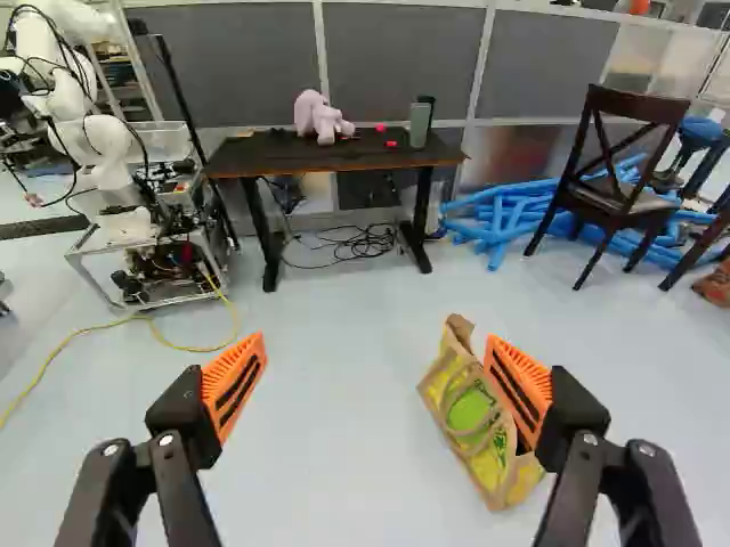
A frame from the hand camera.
**Question:** Which object lies further away from the lens, pixel (x=594, y=218) or pixel (x=545, y=250)?
**Answer:** pixel (x=545, y=250)

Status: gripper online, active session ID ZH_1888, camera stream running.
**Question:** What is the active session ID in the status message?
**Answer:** The active session ID is ZH_1888.

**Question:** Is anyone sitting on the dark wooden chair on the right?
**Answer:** No, the chair is unoccupied.

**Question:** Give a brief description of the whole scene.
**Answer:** This is an indoor workspace with a pale floor, where a dark desk holding a pink plush toy and a tumbler stands against grey partition panels. A white robot arm on a metal-framed base is on the left, while a dark wooden chair and a pile of blue tubes are on the right. A yellow and brown bag lies on the floor near a gripper with orange fingertips.

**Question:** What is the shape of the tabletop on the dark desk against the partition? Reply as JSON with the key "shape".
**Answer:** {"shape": "rectangular"}

**Question:** Depth to the lilac plush toy at (x=322, y=117), please. In feet, please. No need to be exact.
**Answer:** 4

